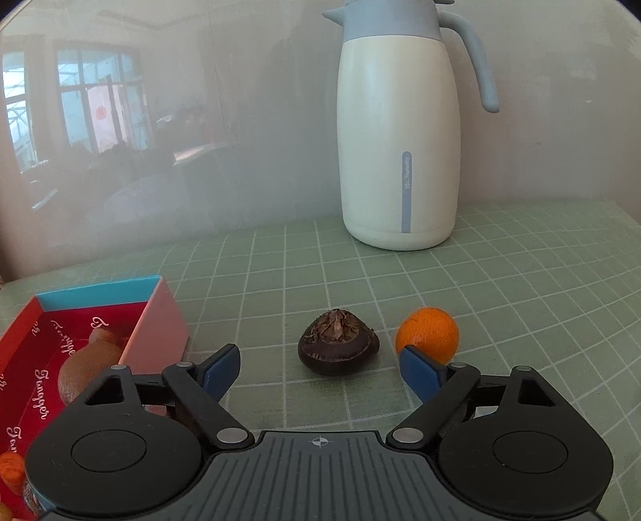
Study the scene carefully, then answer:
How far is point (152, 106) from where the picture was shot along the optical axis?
0.955 feet

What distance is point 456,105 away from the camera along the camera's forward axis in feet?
0.75

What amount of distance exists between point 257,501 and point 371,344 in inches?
5.48

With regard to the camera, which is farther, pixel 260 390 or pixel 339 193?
pixel 339 193

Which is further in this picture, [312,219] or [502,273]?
[312,219]

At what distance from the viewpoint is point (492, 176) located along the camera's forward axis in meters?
0.37

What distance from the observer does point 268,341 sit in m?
0.21

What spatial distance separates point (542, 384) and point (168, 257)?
370mm

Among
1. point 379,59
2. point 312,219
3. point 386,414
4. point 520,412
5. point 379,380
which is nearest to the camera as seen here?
point 520,412

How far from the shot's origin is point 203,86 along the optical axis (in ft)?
0.95

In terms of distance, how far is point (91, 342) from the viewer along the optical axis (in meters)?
0.17

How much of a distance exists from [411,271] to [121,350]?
243 mm

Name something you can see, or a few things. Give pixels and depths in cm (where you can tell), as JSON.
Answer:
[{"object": "small orange", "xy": [426, 333], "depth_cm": 15.4}, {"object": "red box", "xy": [95, 341]}, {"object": "brown fruit", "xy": [90, 367], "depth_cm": 14.0}, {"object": "dark brown water chestnut", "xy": [339, 346]}, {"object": "tall cream thermos jug", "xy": [398, 160], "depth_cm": 23.6}]

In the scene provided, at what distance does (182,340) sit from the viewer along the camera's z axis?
0.20m

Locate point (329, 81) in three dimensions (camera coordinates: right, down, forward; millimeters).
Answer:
(10, -233, 301)

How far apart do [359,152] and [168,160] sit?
25.1 centimetres

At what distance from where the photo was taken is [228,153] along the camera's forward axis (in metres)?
0.34

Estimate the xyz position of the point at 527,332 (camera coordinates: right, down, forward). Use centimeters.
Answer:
(15.4, 4.1, 18.2)
